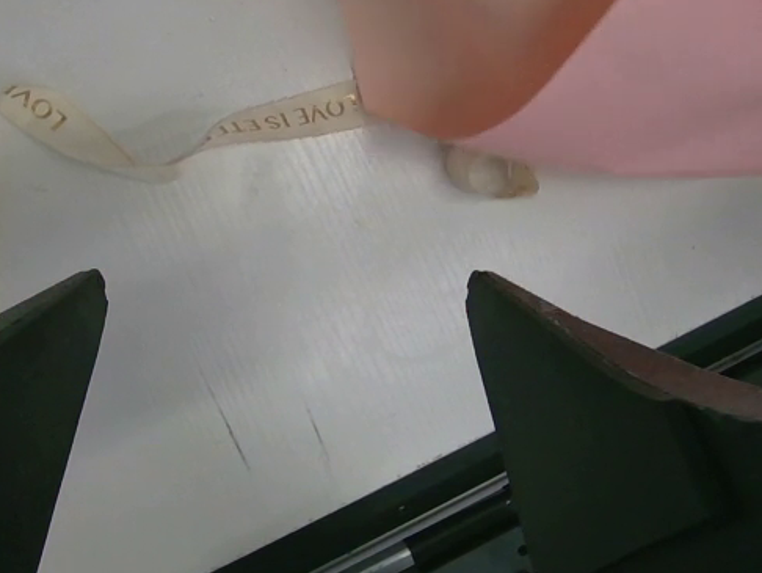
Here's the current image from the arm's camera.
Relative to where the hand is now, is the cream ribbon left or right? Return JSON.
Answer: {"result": "left"}
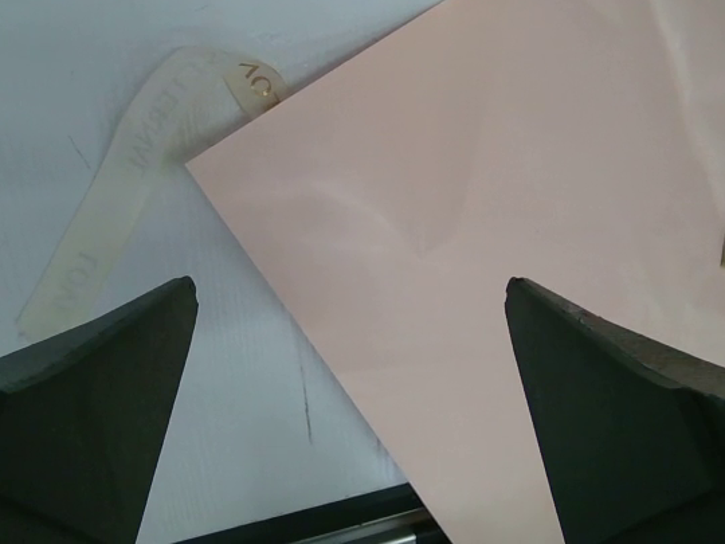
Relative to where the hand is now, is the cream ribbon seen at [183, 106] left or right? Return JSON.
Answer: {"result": "left"}
